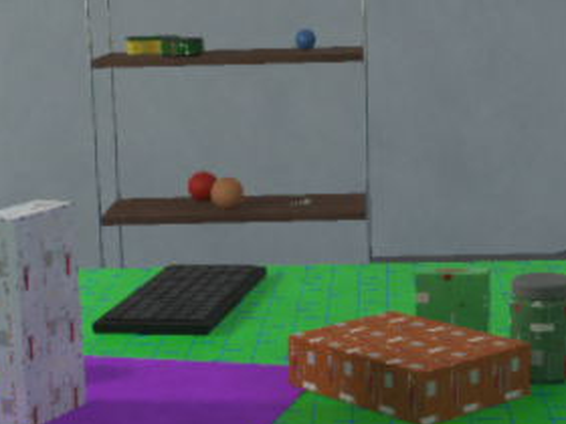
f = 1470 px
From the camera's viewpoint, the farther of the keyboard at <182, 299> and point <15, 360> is the keyboard at <182, 299>.
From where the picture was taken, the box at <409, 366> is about 1.25 m away.
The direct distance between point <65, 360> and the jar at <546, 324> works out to 0.44 m.
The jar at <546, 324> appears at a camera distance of 1.34 m.
